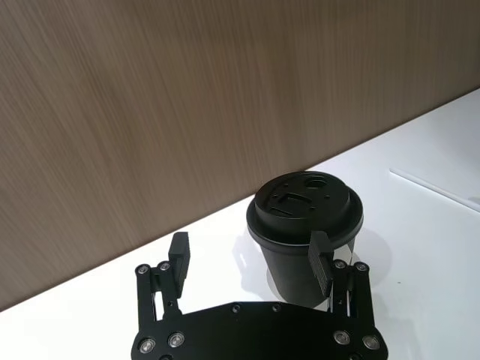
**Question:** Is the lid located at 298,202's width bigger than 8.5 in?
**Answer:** No.

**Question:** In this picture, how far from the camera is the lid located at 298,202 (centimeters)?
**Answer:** 22.6 cm.

